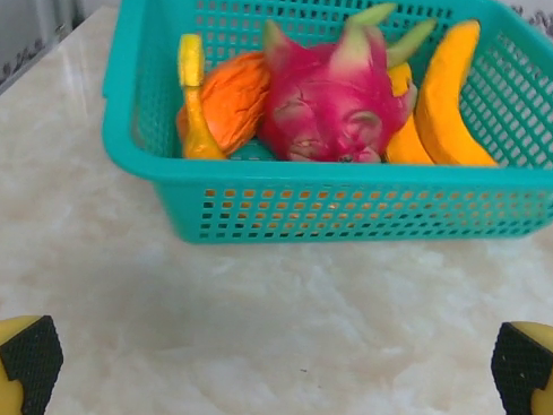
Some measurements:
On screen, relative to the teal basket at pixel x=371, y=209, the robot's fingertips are lower.
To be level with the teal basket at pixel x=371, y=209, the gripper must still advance 16.9 centimetres.
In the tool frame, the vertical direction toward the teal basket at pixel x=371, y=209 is down.
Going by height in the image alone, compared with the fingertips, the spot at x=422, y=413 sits lower.
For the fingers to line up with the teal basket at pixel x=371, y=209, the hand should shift 5.8 centimetres to the right.
